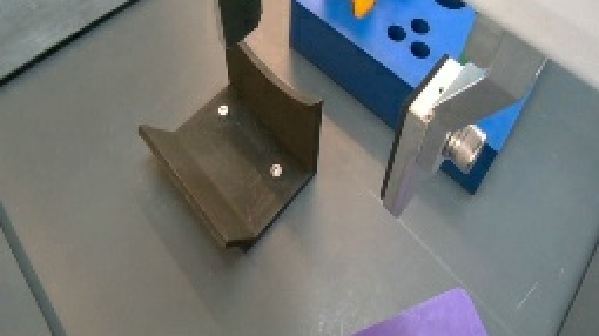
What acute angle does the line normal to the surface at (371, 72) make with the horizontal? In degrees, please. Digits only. 1
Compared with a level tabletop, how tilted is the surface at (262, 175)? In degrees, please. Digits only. 1
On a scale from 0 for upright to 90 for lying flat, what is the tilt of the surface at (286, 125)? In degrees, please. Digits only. 1
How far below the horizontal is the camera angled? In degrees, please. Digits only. 55
